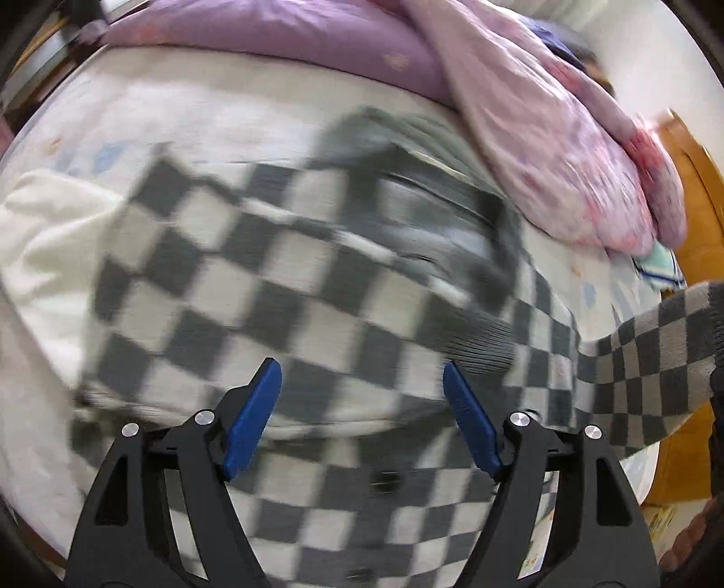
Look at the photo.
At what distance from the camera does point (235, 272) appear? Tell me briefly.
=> About 19.3 cm.
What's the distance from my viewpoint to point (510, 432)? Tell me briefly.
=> Point (510, 432) sits about 6.7 cm away.
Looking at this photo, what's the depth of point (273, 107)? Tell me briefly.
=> Point (273, 107) sits about 28.1 cm away.
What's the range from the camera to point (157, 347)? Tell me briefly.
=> That's 16.2 cm.
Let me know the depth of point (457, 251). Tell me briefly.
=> Estimated at 25.0 cm.
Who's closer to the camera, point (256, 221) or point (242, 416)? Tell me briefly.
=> I'd say point (242, 416).
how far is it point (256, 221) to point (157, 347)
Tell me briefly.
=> My estimate is 12.7 cm.
